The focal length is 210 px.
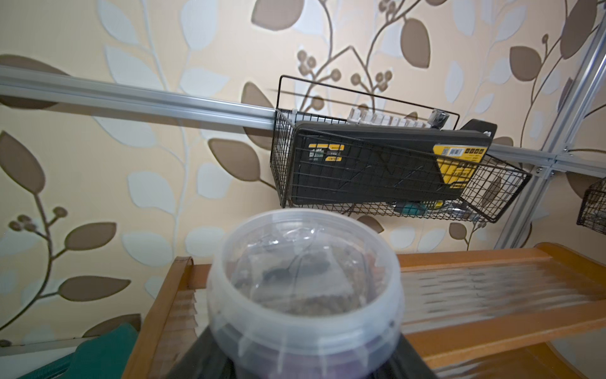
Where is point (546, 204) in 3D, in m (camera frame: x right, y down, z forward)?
(0.660, 0.040, 0.571)

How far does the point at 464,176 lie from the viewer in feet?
0.932

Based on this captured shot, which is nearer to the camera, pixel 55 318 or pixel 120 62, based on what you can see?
pixel 120 62

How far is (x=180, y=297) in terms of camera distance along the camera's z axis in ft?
0.508

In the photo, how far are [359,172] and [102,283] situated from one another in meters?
0.488

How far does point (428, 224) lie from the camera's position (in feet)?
1.811

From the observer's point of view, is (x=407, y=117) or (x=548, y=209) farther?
(x=548, y=209)

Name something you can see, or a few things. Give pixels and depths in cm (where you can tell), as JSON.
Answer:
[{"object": "seed container", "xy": [305, 288]}, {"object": "ribbed tier", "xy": [492, 295], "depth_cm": 21.1}]

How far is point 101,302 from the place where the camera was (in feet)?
1.300

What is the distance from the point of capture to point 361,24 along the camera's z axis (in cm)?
35.6

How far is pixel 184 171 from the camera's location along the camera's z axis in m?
0.359

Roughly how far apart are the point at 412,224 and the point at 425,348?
437 millimetres

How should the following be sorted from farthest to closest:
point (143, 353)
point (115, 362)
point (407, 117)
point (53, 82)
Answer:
point (407, 117) → point (115, 362) → point (53, 82) → point (143, 353)

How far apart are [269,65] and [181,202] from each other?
0.874 ft

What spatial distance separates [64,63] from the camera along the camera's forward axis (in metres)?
0.284

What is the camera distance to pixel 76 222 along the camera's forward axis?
0.344 metres

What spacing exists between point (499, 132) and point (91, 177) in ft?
2.723

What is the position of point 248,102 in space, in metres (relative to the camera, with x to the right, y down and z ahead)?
(-0.090, -0.135, 0.352)
